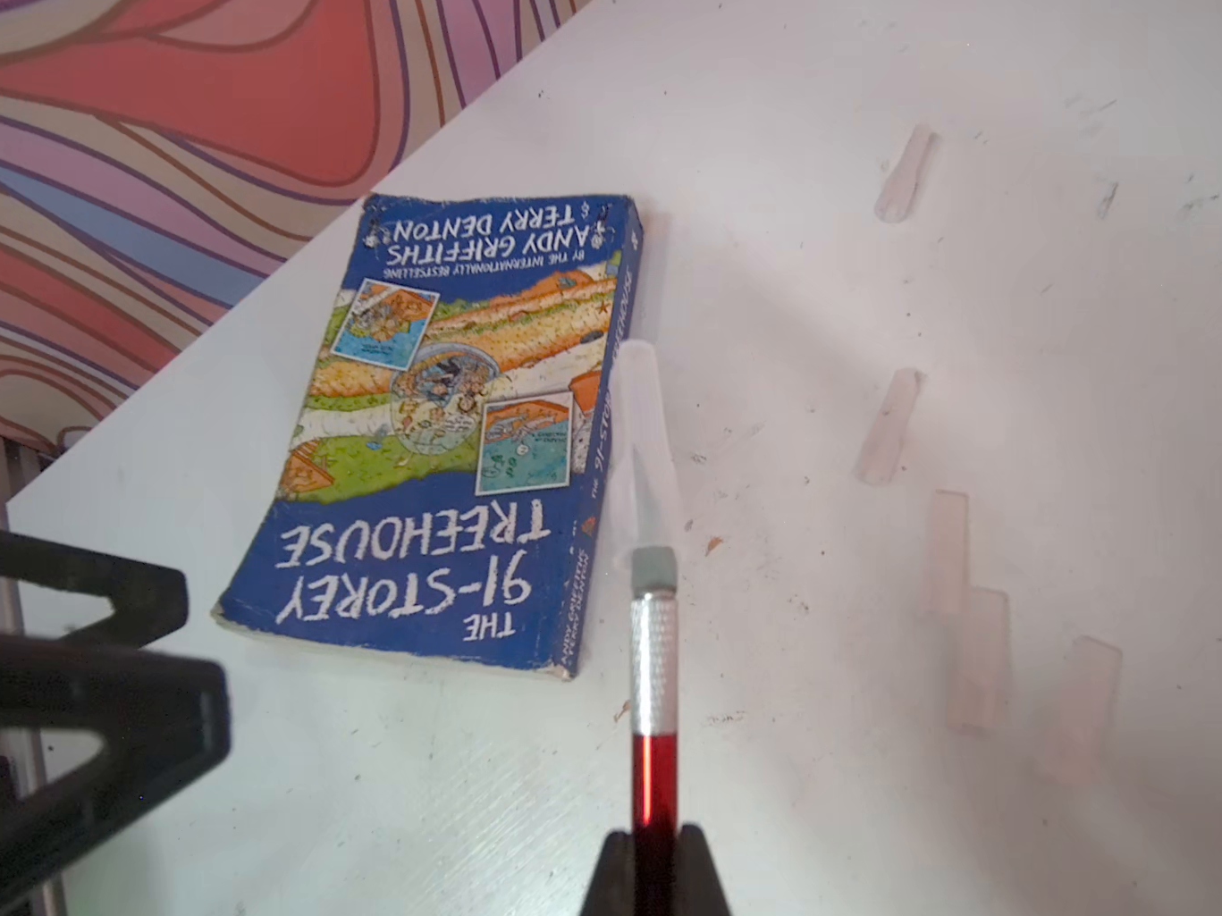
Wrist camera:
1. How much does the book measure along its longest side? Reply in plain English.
The longest visible dimension of the book is 19.5 centimetres.
